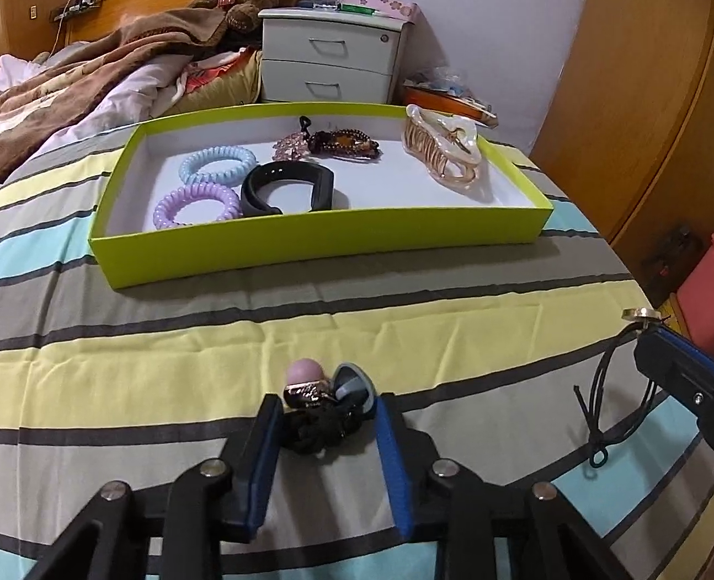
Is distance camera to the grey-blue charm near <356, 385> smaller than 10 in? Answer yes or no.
Yes.
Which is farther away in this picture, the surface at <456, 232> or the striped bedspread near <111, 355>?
The surface at <456, 232>.
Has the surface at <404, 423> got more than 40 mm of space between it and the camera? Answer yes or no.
Yes.
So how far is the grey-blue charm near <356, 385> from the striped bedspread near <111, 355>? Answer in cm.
10.8 cm.
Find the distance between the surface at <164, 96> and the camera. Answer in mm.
595 mm.
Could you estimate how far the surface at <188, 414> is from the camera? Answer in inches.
4.5 in.
